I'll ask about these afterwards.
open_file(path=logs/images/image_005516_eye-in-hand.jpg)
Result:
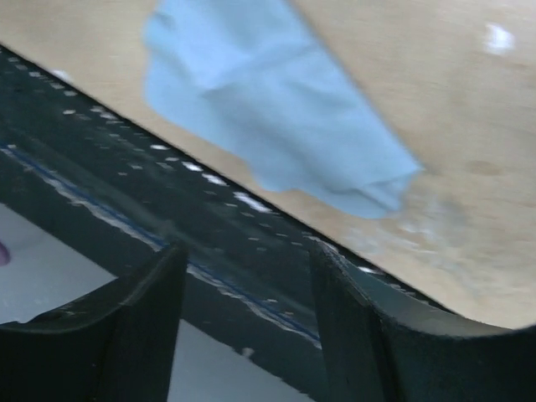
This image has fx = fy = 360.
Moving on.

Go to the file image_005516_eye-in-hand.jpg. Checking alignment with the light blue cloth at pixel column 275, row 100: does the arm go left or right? right
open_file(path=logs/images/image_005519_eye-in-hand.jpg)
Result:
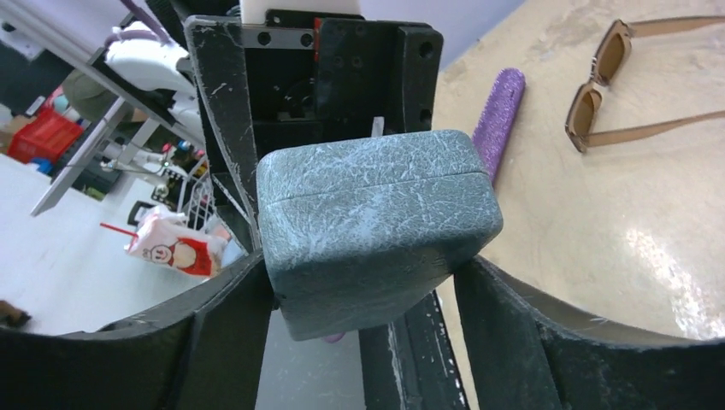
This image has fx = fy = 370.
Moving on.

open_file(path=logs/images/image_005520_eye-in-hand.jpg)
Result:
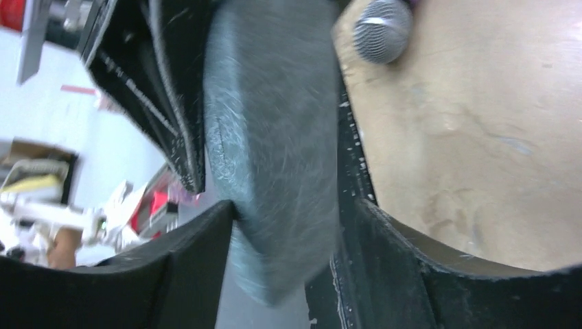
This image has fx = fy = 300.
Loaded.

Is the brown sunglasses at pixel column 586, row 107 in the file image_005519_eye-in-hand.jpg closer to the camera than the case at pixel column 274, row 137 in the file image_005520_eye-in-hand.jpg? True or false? false
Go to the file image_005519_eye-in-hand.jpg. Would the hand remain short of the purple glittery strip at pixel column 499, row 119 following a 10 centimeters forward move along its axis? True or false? true
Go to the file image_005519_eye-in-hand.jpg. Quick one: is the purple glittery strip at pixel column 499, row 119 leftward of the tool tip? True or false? false
